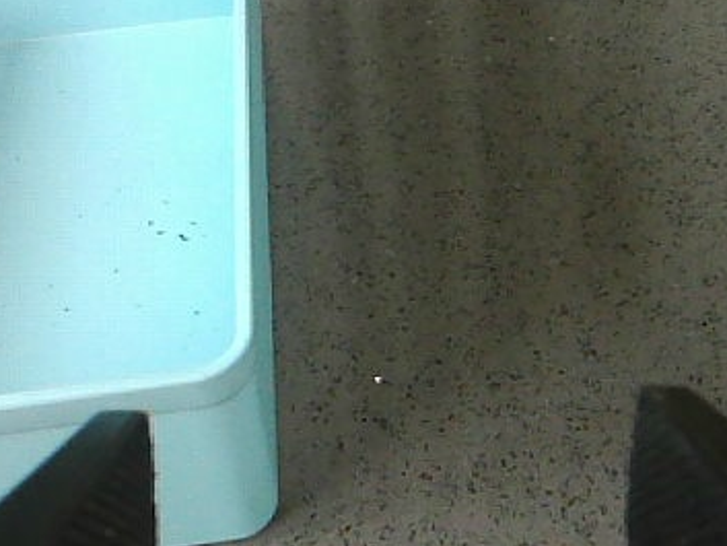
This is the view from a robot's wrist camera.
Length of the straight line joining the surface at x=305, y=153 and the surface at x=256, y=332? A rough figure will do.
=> 8 in or so.
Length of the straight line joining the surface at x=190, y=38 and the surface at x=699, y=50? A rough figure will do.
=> 10 in or so.
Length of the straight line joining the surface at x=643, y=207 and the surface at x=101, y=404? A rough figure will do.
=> 10 in or so.
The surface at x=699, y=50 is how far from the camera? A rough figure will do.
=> It's about 19 in away.
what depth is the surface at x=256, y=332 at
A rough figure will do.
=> 11 in or so.
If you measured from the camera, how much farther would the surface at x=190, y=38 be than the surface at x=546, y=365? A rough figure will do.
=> The surface at x=190, y=38 is 6 in farther back.
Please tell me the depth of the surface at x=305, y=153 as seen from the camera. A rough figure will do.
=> Its depth is about 18 in.
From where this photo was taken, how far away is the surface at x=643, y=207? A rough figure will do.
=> Estimated at 16 in.
